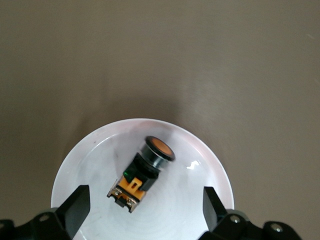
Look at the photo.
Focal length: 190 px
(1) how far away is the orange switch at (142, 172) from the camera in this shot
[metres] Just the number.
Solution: 0.178
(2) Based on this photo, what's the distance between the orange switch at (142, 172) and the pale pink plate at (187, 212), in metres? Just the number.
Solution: 0.077
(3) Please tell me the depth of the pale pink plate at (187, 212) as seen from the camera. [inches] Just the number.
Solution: 8.3
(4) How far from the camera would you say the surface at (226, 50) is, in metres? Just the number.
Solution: 0.203
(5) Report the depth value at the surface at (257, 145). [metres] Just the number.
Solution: 0.206
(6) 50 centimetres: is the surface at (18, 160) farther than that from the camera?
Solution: no
